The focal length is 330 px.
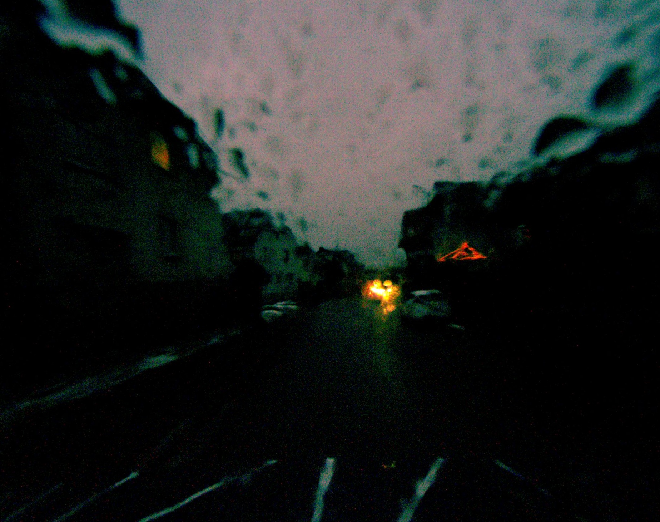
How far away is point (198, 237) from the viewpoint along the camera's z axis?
48.4 feet

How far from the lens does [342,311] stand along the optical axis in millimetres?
27276

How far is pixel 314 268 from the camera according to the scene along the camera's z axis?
5740cm

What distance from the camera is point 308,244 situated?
63.9 meters

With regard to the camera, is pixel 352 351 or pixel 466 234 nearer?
pixel 352 351

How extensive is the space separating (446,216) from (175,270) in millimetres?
28840

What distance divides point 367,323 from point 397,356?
29.0 ft

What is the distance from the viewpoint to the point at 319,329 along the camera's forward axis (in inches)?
553

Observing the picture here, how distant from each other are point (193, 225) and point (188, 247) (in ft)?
3.99

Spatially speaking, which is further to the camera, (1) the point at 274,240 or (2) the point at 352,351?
(1) the point at 274,240

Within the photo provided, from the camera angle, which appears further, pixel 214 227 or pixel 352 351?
pixel 214 227

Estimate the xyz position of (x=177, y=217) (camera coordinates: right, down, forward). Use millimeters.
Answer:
(-5837, -1650, 12724)

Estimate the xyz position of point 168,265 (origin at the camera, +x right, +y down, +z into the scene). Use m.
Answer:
(-5.72, 0.14, 11.59)

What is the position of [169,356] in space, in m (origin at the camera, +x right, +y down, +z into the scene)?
(-4.00, 2.36, 7.90)

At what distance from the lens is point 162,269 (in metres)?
11.1

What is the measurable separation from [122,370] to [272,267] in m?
29.4

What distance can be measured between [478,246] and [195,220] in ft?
80.2

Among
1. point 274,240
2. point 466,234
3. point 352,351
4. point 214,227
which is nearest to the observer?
point 352,351

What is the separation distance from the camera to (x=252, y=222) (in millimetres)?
36041

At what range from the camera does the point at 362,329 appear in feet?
46.6

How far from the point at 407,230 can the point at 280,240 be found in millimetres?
20310

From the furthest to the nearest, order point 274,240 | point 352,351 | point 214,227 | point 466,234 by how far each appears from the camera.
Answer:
point 274,240, point 466,234, point 214,227, point 352,351

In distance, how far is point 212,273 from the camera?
16075 mm
